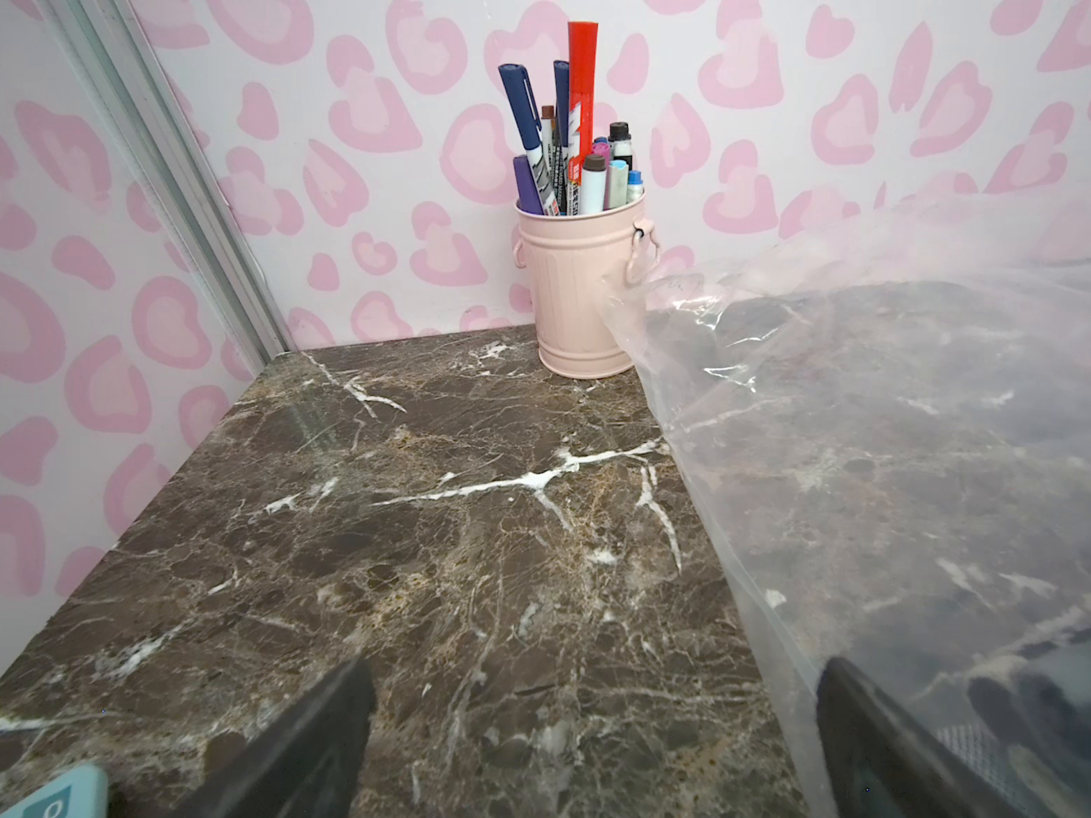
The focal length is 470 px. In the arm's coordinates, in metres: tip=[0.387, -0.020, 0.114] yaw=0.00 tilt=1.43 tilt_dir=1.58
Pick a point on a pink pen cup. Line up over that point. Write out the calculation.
Pink pen cup: at (582, 291)
Where the gripper would land: below the image
Gap right in the image ≈ -0.007 m
Gap up in the image ≈ 0.277 m
Image right, in the arm's axes = (cos(yaw), sin(yaw)) = (cos(0.00), sin(0.00)) = (1.000, 0.000)
Image up, in the arm's axes = (-sin(yaw), cos(yaw)) = (0.000, 1.000)
Move = gap right * image right + gap up * image up = -0.007 * (1.000, 0.000) + 0.277 * (0.000, 1.000) = (-0.007, 0.277) m
Target = tip + move = (0.387, -0.020) + (-0.007, 0.277) = (0.380, 0.257) m
Distance to move = sqrt((-0.007)^2 + 0.277^2) = 0.277 m
Already lined up (within 0.02 m)? 0.277 >= 0.02, so no
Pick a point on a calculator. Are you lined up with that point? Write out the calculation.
Calculator: at (50, 805)
Where the gripper would land: below the image
Gap right in the image ≈ -0.189 m
Gap up in the image ≈ 0.010 m
Image right, in the arm's axes = (cos(yaw), sin(yaw)) = (cos(0.00), sin(0.00)) = (1.000, 0.000)
Image up, in the arm's axes = (-sin(yaw), cos(yaw)) = (0.000, 1.000)
Move = gap right * image right + gap up * image up = -0.189 * (1.000, 0.000) + 0.010 * (0.000, 1.000) = (-0.189, 0.010) m
Target = tip + move = (0.387, -0.020) + (-0.189, 0.010) = (0.198, -0.010) m
Distance to move = sqrt((-0.189)^2 + 0.010^2) = 0.189 m
Lined up (within 0.02 m)? 0.189 >= 0.02, so no
